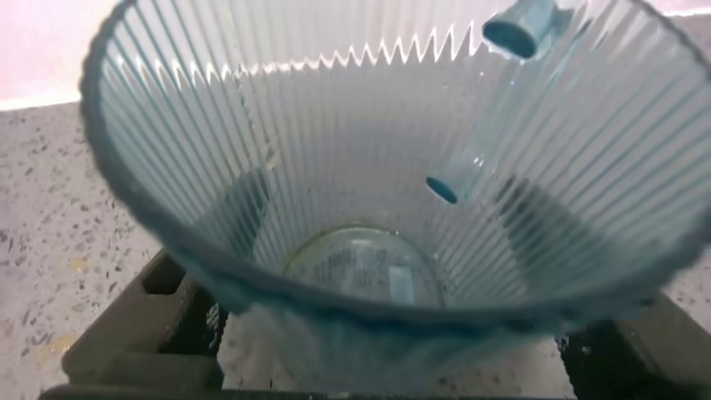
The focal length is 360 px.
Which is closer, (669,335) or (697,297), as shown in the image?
(669,335)

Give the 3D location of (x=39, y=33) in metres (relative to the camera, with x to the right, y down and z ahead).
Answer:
(-0.152, -0.083, 0.173)

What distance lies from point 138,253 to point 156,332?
3.57 inches

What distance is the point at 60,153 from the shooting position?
0.562 ft

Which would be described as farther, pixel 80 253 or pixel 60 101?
pixel 60 101

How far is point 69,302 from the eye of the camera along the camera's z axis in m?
0.131

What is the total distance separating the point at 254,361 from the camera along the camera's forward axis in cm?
12.2

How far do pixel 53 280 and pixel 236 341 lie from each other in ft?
0.249

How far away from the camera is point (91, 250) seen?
143 millimetres

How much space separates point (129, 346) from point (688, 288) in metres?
0.198

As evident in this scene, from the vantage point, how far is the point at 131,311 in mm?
71

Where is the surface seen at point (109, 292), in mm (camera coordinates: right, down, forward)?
(-91, 33, 134)

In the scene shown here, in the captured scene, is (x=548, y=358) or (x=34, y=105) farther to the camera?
(x=34, y=105)

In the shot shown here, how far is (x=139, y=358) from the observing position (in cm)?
6.3

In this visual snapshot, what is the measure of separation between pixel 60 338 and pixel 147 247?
40 mm

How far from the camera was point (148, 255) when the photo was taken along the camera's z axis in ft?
0.470

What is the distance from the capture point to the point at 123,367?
0.201 feet

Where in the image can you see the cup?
[367, 167]
